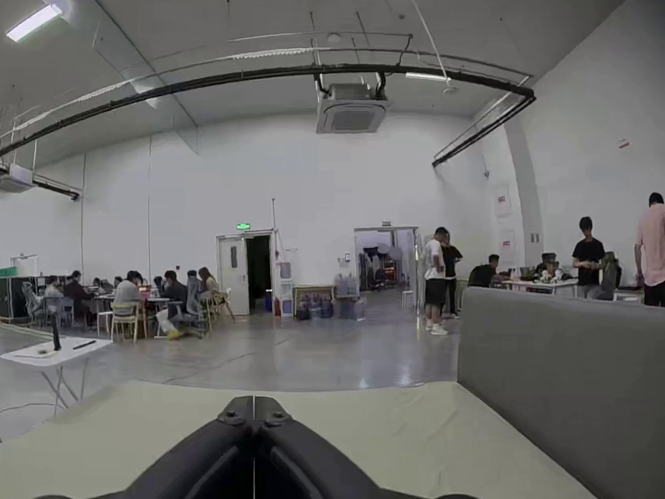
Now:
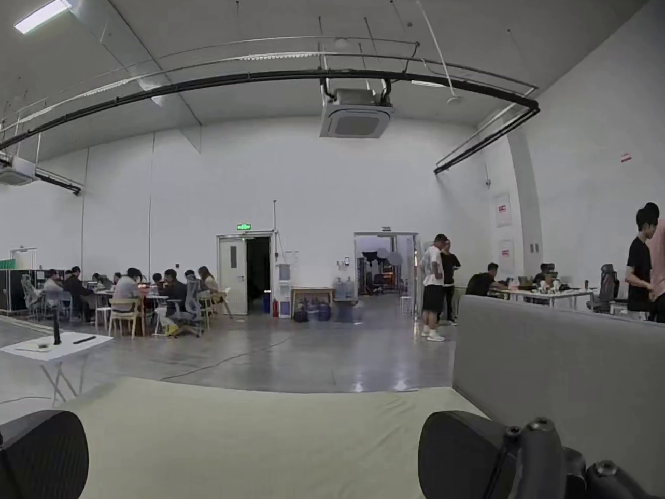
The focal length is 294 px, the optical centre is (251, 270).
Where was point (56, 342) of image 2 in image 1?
[56, 348]
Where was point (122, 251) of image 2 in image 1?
[121, 255]
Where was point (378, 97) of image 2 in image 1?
[373, 91]
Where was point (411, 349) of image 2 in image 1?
[415, 344]
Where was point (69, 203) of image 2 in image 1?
[68, 208]
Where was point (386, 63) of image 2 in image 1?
[380, 56]
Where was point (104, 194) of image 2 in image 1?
[103, 199]
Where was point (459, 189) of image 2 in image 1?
[458, 181]
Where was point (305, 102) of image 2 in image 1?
[300, 99]
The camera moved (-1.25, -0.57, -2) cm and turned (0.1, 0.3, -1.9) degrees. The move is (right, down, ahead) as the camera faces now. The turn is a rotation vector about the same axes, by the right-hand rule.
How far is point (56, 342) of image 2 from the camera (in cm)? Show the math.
Same point in image 1: (56, 348)
Lens distortion: too large to triangulate
Depth: about 139.8 cm
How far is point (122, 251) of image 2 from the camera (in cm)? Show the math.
Same point in image 1: (121, 255)
Lens distortion: too large to triangulate
Depth: about 788.0 cm
